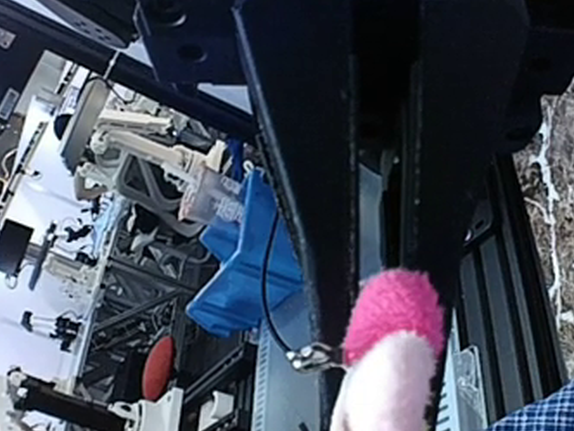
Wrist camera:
- Less than 0.04 meters between the lens and point <395, 7>? (Y/N)
- N
- Range to point <19, 68>, in m? A rough figure will do.
- 0.9 meters
- Tell me the distance from the camera to point <187, 371>. Measure in m. A rough figure will do.
- 3.0 meters
- distance from camera to point <275, 395>, in m? A rough figure will do.
- 0.8 meters
- Which object, point <172, 362> or point <130, 352>, has more distance to the camera?
- point <130, 352>
- Say the depth of point <175, 213>. Measure in m. A rough figure will do.
- 3.1 meters
